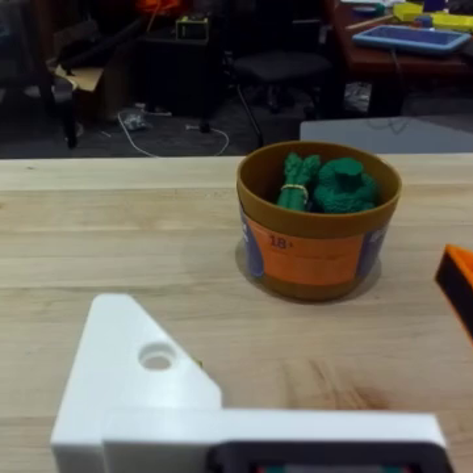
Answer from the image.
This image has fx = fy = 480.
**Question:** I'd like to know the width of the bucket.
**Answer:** ~4.6 in

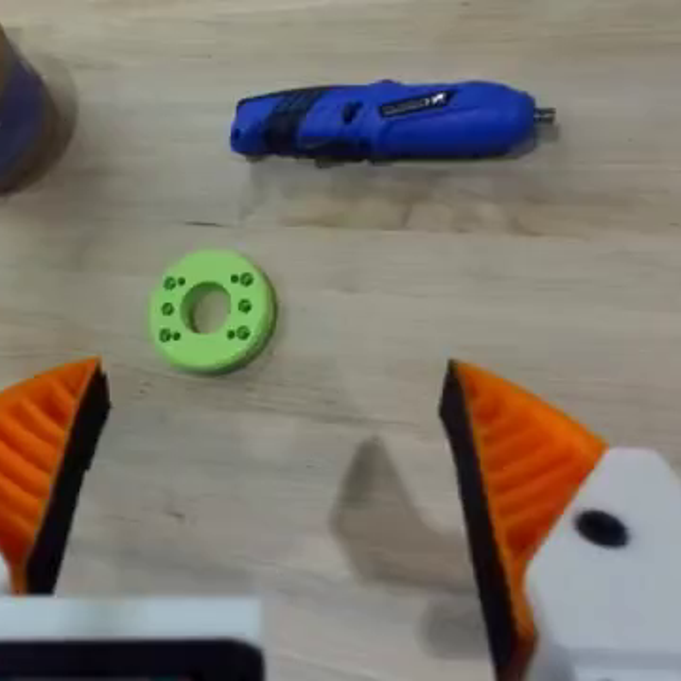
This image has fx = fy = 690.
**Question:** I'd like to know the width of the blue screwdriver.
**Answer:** ~2.0 in

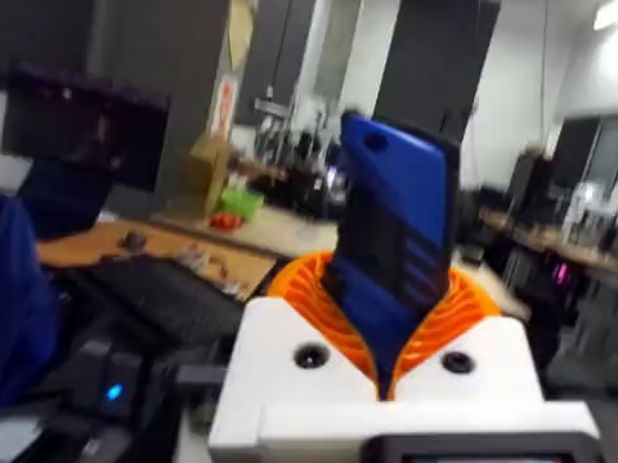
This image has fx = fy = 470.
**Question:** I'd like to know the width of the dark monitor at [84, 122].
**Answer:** ~13.3 in

